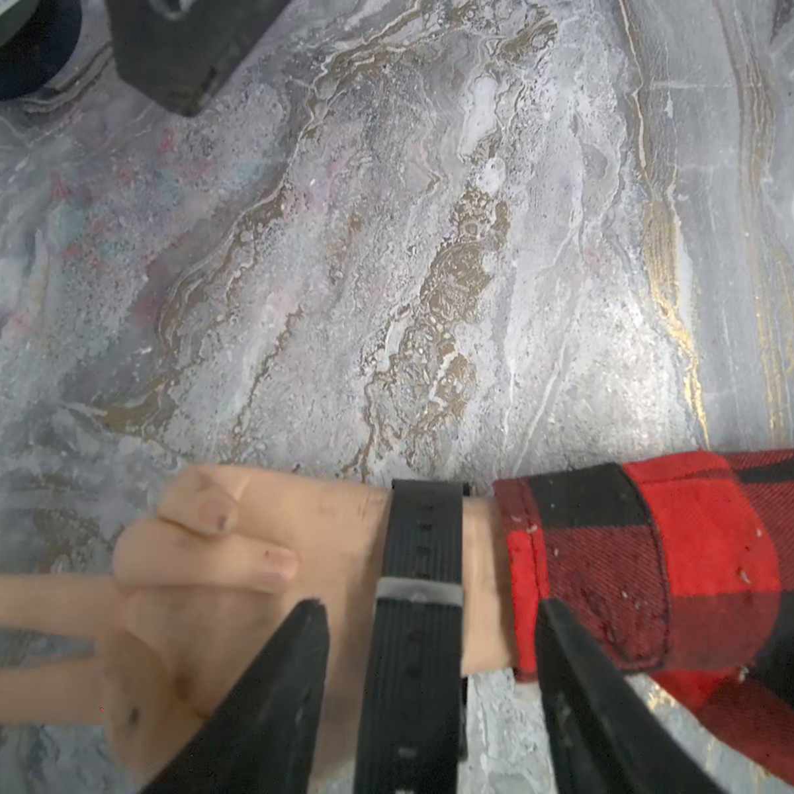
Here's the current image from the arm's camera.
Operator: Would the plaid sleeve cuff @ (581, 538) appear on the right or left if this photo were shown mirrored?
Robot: left
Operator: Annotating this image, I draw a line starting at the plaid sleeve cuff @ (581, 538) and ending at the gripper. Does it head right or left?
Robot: left
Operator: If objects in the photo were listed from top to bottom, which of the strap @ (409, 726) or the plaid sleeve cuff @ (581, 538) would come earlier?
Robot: the plaid sleeve cuff
